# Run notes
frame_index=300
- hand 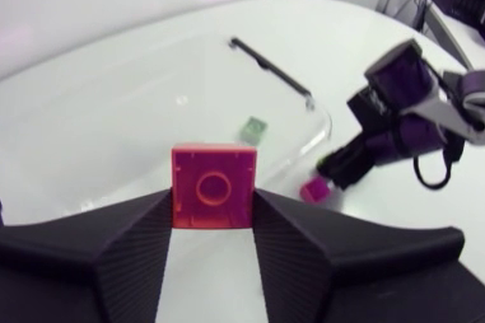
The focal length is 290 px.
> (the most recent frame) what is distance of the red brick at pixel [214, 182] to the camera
The depth is 10.3 cm.
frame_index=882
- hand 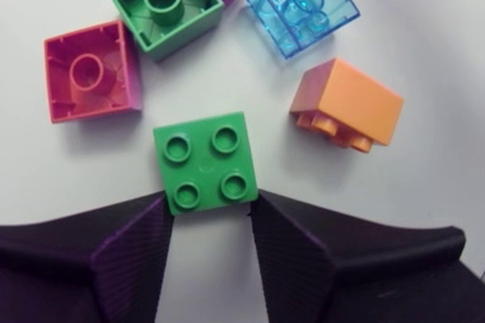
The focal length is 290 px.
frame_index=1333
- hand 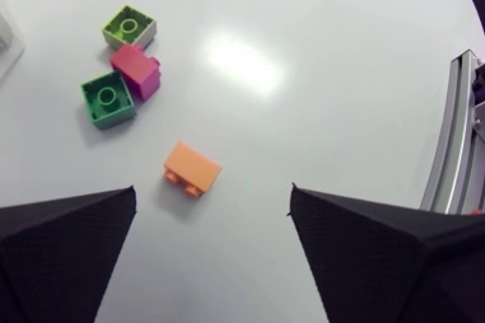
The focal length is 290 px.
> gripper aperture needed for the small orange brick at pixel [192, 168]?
Close to 3.1 cm.
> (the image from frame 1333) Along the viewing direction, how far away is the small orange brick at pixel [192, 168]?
That's 17.5 cm.
